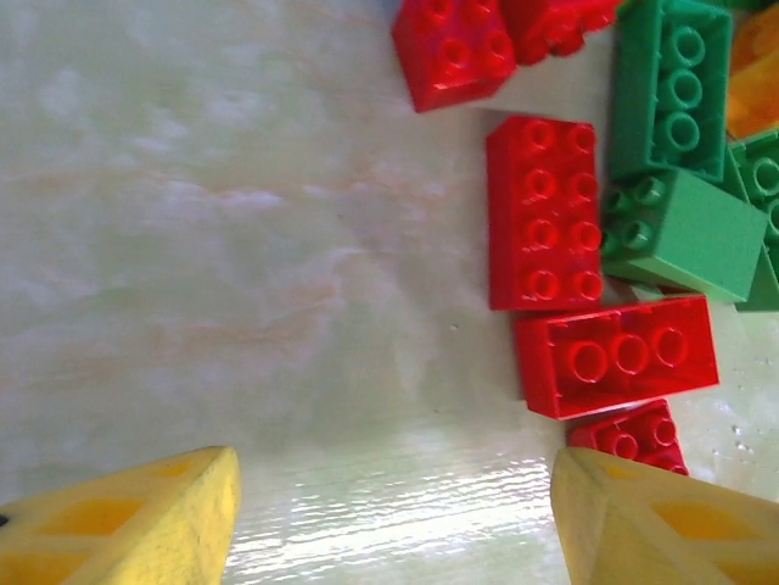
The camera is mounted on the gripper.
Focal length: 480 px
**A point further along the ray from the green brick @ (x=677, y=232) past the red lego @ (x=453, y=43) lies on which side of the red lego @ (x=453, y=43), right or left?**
Left.

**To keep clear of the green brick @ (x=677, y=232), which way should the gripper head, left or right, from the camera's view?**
Left.

